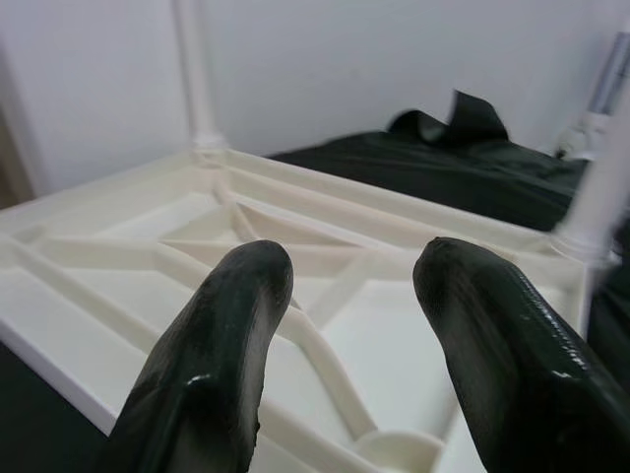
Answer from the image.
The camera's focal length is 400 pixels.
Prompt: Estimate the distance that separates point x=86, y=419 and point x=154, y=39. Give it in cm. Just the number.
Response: 42.9

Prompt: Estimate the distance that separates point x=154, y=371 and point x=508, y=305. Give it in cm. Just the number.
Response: 5.7

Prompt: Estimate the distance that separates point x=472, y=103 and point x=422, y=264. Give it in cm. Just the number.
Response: 74.8

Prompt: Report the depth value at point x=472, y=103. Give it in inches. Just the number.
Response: 29.5

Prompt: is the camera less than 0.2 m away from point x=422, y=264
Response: yes

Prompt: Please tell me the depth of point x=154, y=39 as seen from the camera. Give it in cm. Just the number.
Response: 48.6

